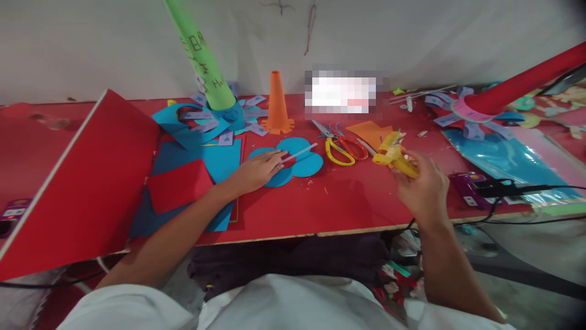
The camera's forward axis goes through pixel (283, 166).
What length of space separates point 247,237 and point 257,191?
0.412 feet

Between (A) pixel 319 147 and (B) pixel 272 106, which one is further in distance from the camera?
(A) pixel 319 147

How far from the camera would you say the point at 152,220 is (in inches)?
12.07

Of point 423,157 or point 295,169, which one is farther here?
point 295,169

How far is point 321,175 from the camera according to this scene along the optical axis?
36.7 cm

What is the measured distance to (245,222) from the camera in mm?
313

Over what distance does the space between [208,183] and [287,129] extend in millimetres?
288

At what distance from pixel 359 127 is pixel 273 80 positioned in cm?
30.8

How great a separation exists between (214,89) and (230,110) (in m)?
0.075

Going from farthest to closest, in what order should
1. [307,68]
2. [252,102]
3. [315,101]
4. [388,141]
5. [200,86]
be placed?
[315,101]
[252,102]
[307,68]
[200,86]
[388,141]

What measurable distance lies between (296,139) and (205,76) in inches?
10.36

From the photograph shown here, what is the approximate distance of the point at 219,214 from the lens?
29.7 cm

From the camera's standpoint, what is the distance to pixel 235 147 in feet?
1.302

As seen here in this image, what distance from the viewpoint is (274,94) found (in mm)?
297

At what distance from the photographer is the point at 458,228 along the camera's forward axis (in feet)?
3.410

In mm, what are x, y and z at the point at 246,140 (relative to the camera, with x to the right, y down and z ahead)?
(-106, -97, 411)

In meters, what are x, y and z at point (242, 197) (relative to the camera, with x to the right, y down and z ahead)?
(-0.096, 0.095, 0.336)

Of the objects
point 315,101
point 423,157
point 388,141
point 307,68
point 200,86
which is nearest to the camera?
point 423,157

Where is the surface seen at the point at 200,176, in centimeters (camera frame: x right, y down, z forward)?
(-20.6, 3.0, 35.8)

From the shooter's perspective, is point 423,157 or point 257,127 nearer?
point 423,157

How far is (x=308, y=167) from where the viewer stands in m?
0.350

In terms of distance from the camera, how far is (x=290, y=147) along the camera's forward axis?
38.7 centimetres

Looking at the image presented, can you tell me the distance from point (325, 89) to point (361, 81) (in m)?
0.132
